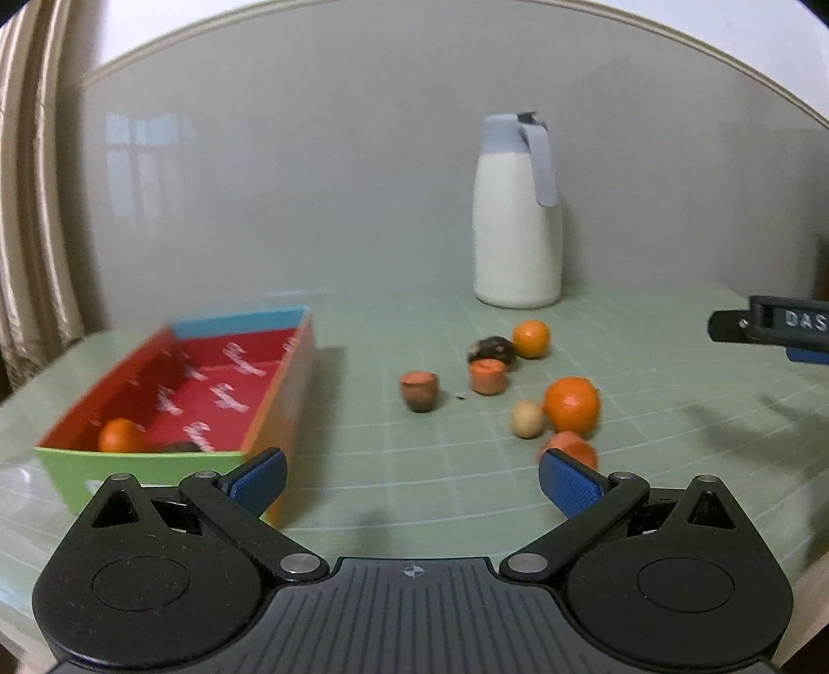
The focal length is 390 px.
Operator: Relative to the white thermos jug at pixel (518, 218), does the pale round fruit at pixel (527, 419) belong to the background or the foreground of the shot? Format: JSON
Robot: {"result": "the foreground"}
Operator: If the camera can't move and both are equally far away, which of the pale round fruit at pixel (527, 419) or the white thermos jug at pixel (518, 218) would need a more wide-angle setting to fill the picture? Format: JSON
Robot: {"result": "the white thermos jug"}
